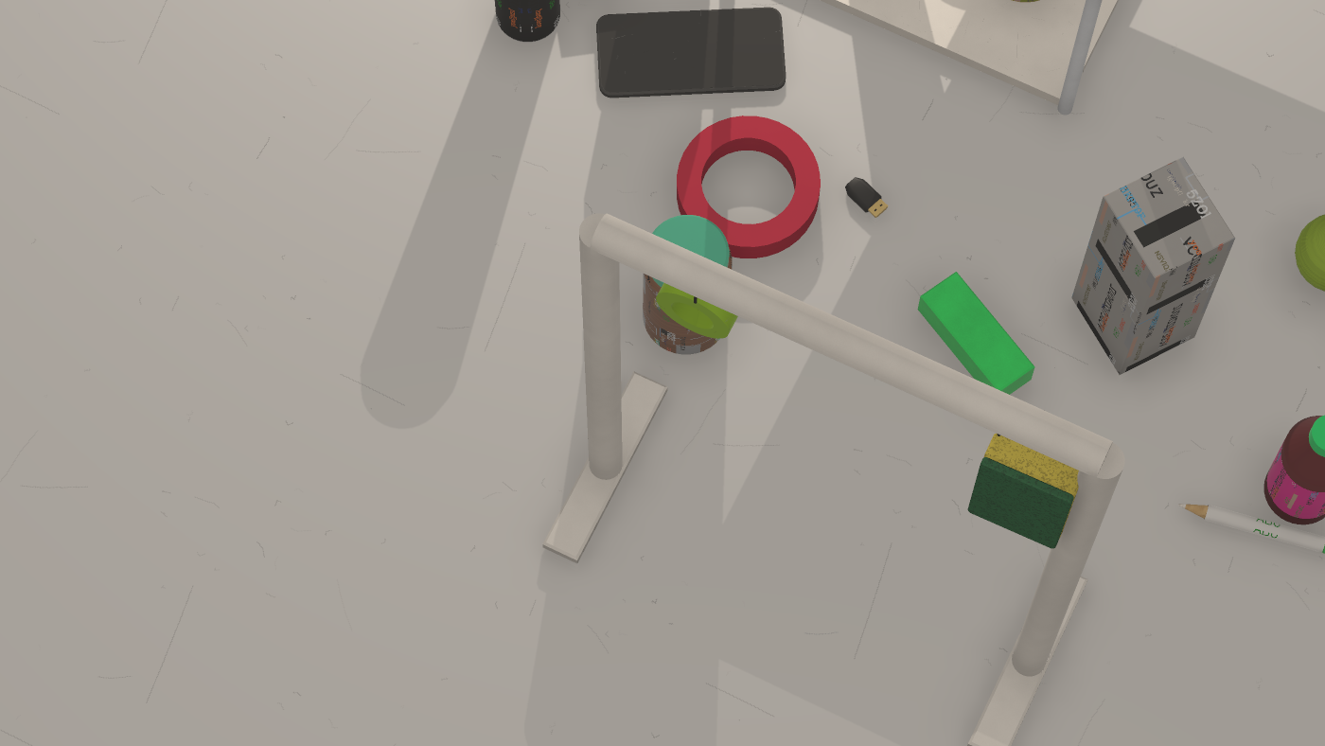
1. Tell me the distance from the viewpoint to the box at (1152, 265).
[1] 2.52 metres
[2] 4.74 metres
1
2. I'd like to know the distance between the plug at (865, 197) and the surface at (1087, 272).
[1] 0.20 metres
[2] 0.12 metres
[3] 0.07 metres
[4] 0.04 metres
1
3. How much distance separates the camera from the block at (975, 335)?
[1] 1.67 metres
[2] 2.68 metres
2
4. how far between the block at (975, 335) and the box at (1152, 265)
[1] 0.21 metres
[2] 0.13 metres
1
